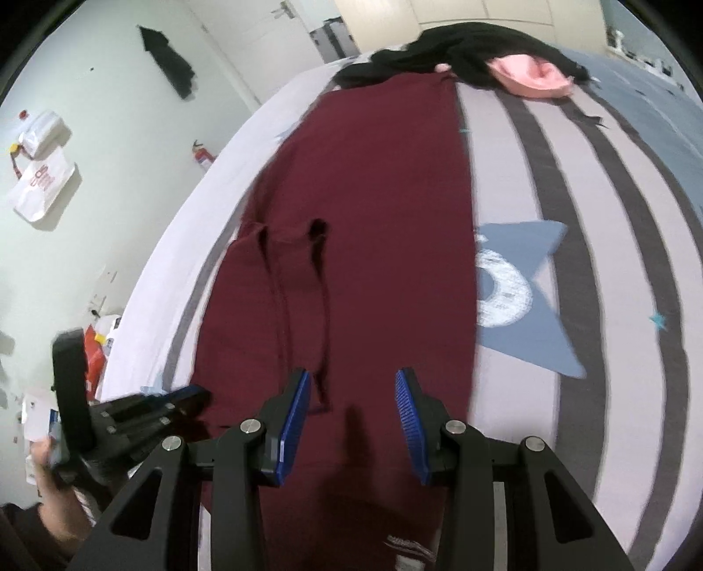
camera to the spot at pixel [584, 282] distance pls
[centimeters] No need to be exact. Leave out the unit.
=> 14
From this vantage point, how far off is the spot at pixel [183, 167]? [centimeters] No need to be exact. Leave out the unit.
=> 152
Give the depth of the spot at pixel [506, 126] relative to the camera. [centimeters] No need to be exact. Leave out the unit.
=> 24
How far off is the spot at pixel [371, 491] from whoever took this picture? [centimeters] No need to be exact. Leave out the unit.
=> 13
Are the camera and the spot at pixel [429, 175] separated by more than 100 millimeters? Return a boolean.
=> true
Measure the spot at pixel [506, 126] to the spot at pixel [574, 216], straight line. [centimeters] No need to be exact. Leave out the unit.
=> 17
